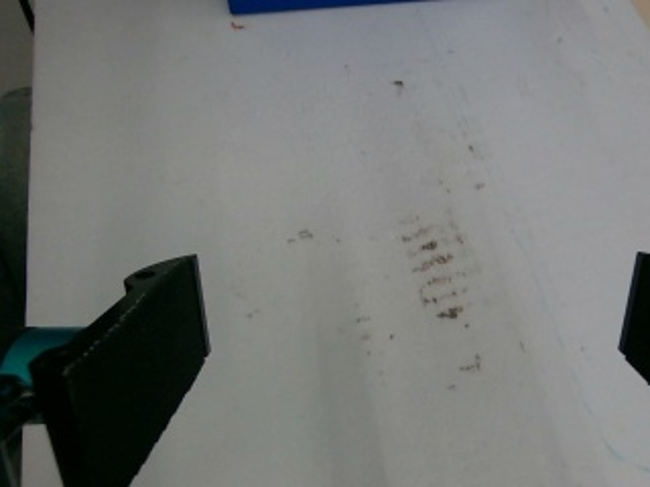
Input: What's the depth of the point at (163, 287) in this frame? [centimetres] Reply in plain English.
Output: The estimated depth of the point at (163, 287) from the camera is 8.5 centimetres.
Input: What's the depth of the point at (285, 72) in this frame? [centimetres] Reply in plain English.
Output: The estimated depth of the point at (285, 72) from the camera is 33.6 centimetres.
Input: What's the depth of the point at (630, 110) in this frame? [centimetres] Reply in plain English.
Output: The estimated depth of the point at (630, 110) from the camera is 33.3 centimetres.
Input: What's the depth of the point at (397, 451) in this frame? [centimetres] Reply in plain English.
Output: The estimated depth of the point at (397, 451) from the camera is 23.7 centimetres.
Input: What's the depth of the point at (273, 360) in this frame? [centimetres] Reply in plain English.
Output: The estimated depth of the point at (273, 360) from the camera is 25.5 centimetres.
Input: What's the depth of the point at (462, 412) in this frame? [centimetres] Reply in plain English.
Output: The estimated depth of the point at (462, 412) from the camera is 24.4 centimetres.
